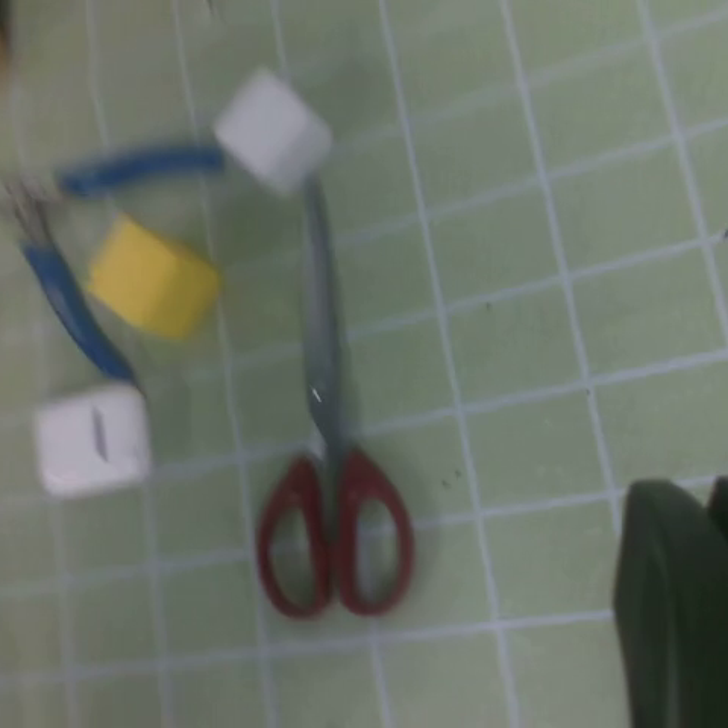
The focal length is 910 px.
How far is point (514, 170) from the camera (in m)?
0.292
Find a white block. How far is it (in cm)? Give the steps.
Location: (269, 129)
Opposite edges: (242, 165), (304, 103)
Size in the image = √((304 − 242)² + (165 − 103)²) = 88 px
Actual size ≈ 3.1 cm
Depth = focal length × actual size ÷ size in the image = 910 × 3.1 ÷ 88 = 32.1 cm
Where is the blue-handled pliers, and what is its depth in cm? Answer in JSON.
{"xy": [90, 181], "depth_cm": 40.3}
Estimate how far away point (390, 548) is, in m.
0.308
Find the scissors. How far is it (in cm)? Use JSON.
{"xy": [349, 470], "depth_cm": 31.2}
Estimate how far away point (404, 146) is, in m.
0.308
